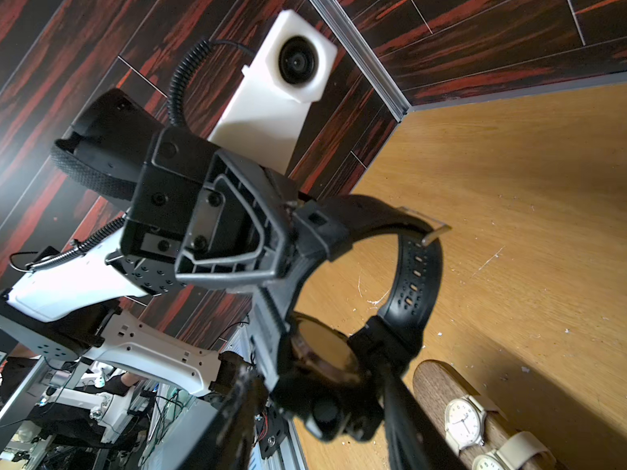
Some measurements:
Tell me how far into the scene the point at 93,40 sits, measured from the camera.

Approx. 21.9 inches

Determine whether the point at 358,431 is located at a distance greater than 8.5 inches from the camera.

No

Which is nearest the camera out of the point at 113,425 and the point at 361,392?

The point at 361,392

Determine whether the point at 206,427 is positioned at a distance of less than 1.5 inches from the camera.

No

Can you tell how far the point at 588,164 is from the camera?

Approx. 14.0 inches

